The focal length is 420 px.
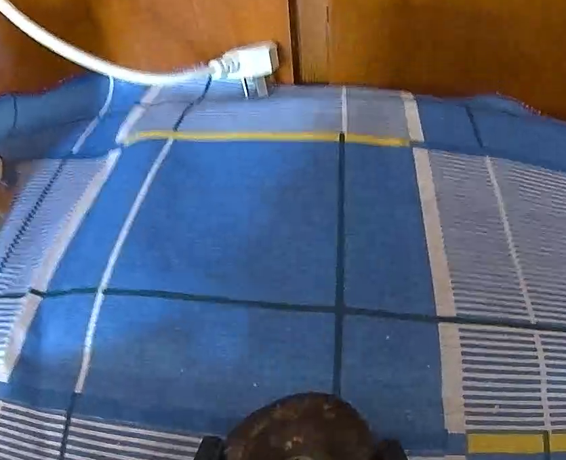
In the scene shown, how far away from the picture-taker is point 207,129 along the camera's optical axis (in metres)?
0.237

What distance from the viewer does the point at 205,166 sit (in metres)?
0.212

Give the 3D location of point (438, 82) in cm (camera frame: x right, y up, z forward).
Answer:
(10.9, 11.4, 28.0)

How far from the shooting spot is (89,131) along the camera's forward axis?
0.862ft

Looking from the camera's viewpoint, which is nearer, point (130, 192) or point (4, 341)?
point (4, 341)

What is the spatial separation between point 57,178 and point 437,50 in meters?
0.259

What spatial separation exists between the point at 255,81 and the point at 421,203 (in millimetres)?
141

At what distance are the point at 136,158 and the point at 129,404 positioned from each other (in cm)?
14.3

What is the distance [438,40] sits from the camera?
256 mm

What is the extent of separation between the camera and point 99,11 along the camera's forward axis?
249mm

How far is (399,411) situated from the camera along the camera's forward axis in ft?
0.408

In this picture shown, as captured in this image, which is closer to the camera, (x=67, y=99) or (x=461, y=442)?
(x=461, y=442)

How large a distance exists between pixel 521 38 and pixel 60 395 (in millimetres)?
337

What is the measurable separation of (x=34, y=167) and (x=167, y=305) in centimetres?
16.8

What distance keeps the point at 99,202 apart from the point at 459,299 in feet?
0.580

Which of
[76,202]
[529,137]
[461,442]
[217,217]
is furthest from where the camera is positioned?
[529,137]

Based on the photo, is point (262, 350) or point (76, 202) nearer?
point (262, 350)

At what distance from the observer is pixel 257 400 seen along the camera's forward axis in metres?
0.129

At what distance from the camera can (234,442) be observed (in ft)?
0.323

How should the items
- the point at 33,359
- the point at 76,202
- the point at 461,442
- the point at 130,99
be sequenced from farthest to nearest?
the point at 130,99 > the point at 76,202 > the point at 33,359 > the point at 461,442

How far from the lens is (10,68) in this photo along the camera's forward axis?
0.275 meters

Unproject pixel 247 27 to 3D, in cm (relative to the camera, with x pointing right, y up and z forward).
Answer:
(-2.5, 14.2, 26.4)

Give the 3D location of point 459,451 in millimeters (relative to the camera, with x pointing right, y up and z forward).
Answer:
(59, -70, 114)
